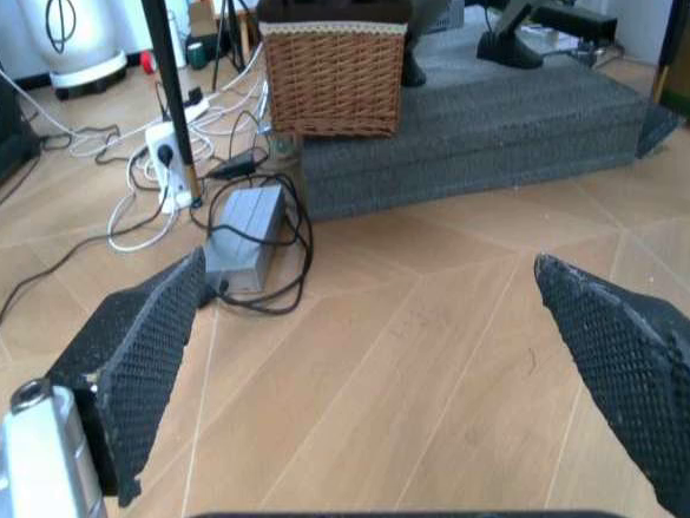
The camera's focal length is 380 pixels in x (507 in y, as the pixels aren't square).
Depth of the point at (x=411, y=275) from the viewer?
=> 0.747 m
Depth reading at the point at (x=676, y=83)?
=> 1.003 m
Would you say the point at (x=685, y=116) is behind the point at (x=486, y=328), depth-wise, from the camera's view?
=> yep
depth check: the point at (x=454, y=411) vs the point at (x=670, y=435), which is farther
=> the point at (x=454, y=411)
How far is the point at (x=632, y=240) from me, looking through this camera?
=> 0.740 m
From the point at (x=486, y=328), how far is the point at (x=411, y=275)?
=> 0.164 m
